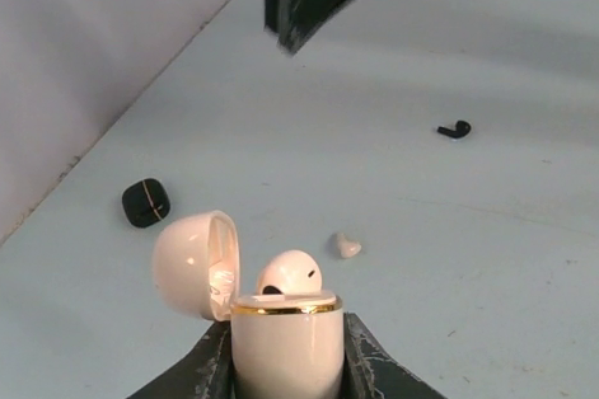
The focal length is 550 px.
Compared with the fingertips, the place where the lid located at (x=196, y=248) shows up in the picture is higher.
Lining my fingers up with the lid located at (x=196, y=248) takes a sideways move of 0.018 meters left.
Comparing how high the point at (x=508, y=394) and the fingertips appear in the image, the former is lower.
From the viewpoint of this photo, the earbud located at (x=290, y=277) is 0.127 meters away.
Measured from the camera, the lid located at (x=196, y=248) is 0.103 meters away.
